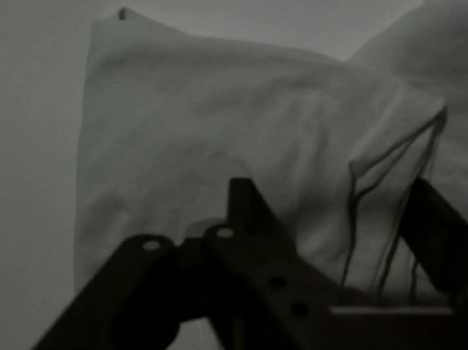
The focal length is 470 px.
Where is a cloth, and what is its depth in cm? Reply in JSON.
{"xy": [212, 110], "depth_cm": 18.4}
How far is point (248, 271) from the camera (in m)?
0.100
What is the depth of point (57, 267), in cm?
28.2
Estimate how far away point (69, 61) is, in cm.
21.8
